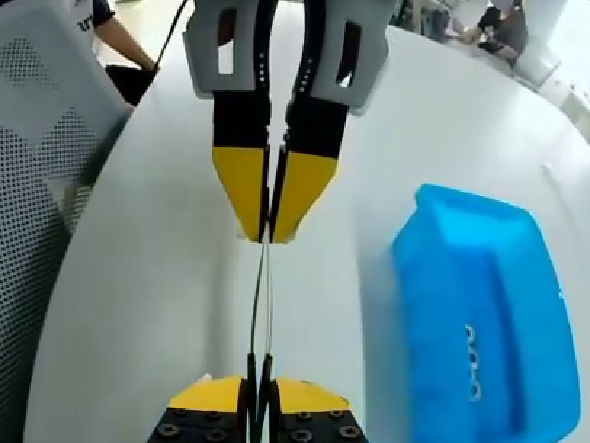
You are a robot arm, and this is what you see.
Identify whichever of the spot at pixel (144, 23) and the tweezers located at (262, 299) lies farther from the camera.
the spot at pixel (144, 23)
Checking: how far is the spot at pixel (371, 175) from my camera right now, in cm? Round it.
25 centimeters
Distance from the spot at pixel (455, 218) to the tweezers located at (262, 299), in cm? Round it.
14 centimeters
Does the spot at pixel (314, 398) sit beyond the 5 centimeters mark from the camera?
yes
Need the closer of the spot at pixel (326, 403) and the spot at pixel (455, 218) to the camera.
the spot at pixel (326, 403)
How far does the spot at pixel (103, 285) sit from the spot at pixel (326, 403), in cm? Round it.
14 centimeters
The spot at pixel (82, 339) is how far from the camera, in cm? Round it.
13 centimeters
Give me the depth of the spot at pixel (103, 285). Report lengths in cm. Round it.
15 centimeters
